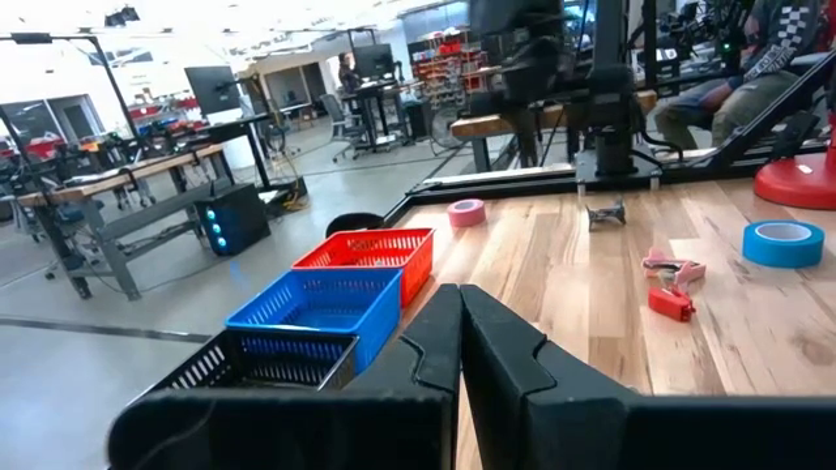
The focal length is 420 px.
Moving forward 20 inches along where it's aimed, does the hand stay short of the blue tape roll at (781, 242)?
no
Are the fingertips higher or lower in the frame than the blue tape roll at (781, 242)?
lower
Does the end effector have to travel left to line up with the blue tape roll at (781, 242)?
no
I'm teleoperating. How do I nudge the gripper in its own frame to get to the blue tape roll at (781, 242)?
12.9 inches right, 3.2 inches down, 10.8 inches forward
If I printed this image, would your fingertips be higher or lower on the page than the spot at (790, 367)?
higher
